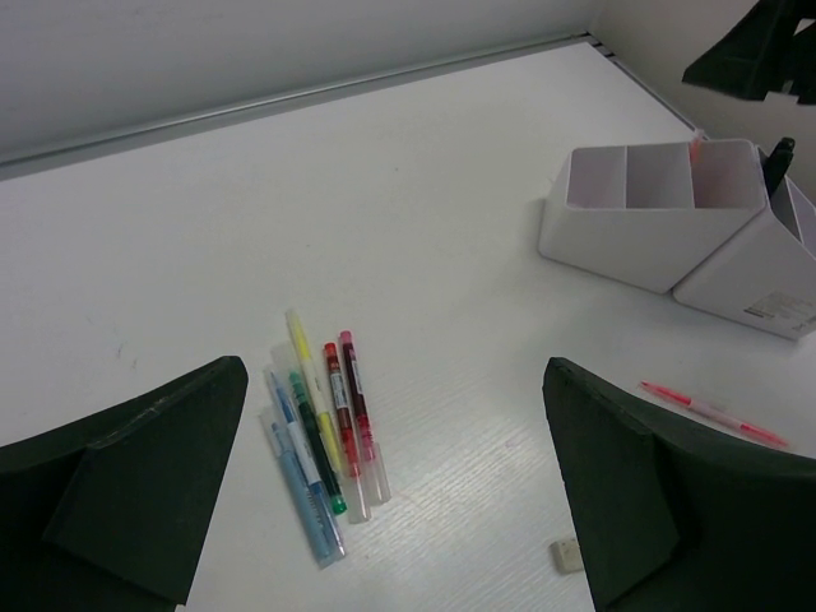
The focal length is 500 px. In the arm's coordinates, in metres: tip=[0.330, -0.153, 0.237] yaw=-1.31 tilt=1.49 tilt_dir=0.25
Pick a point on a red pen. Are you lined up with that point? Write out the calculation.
Red pen: pixel (358, 506)
Spot straight below the gripper: (349, 528)
Error right in the image ≈ 0.006 m
Error up in the image ≈ 0.014 m
Image right, in the arm's axes = (cos(yaw), sin(yaw)) = (cos(-1.31), sin(-1.31)) = (0.258, -0.966)
Image up, in the arm's axes = (-sin(yaw), cos(yaw)) = (0.966, 0.258)
Move = error right × image right + error up × image up = 0.006 × (0.258, -0.966) + 0.014 × (0.966, 0.258) = (0.015, -0.002) m
Target = tip + move = (0.330, -0.153) + (0.015, -0.002) = (0.345, -0.155) m
Length of the move = √(0.015² + (-0.002)²) = 0.015 m
Lined up (within 0.02 m)? 0.015 < 0.02, so yes
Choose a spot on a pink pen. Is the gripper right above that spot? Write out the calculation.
Pink pen: pixel (704, 408)
Spot straight below the gripper: (349, 528)
Error right in the image ≈ 0.307 m
Error up in the image ≈ 0.106 m
Image right, in the arm's axes = (cos(yaw), sin(yaw)) = (cos(-1.31), sin(-1.31)) = (0.258, -0.966)
Image up, in the arm's axes = (-sin(yaw), cos(yaw)) = (0.966, 0.258)
Move = error right × image right + error up × image up = 0.307 × (0.258, -0.966) + 0.106 × (0.966, 0.258) = (0.182, -0.269) m
Target = tip + move = (0.330, -0.153) + (0.182, -0.269) = (0.512, -0.422) m
Length of the move = √(0.182² + (-0.269)²) = 0.325 m
Lined up (within 0.02 m)? 0.325 ≥ 0.02, so no
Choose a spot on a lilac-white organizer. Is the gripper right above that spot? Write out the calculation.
Lilac-white organizer: pixel (635, 216)
Spot straight below the gripper: (349, 528)
Error right in the image ≈ 0.228 m
Error up in the image ≈ 0.245 m
Image right, in the arm's axes = (cos(yaw), sin(yaw)) = (cos(-1.31), sin(-1.31)) = (0.258, -0.966)
Image up, in the arm's axes = (-sin(yaw), cos(yaw)) = (0.966, 0.258)
Move = error right × image right + error up × image up = 0.228 × (0.258, -0.966) + 0.245 × (0.966, 0.258) = (0.295, -0.157) m
Target = tip + move = (0.330, -0.153) + (0.295, -0.157) = (0.625, -0.310) m
Length of the move = √(0.295² + (-0.157)²) = 0.334 m
Lined up (within 0.02 m)? 0.334 ≥ 0.02, so no
